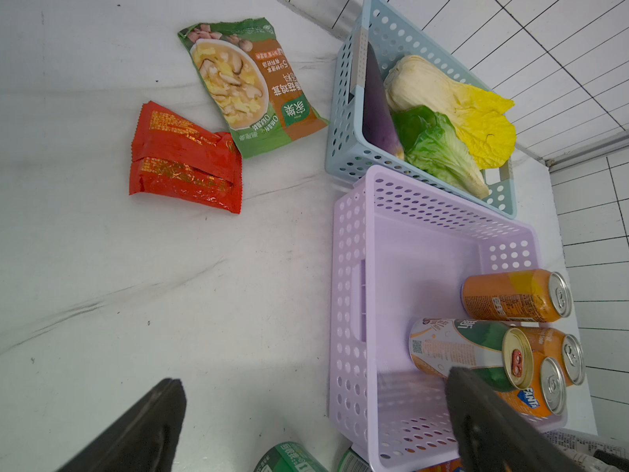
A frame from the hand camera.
### Is the orange can seen at <521, 295> less than 90 centimeters away from the gripper tips or not? Format: JSON
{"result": true}

### Is the basket seen at <416, 238> less than 23 centimeters away from the gripper tips or not? Format: JSON
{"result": false}

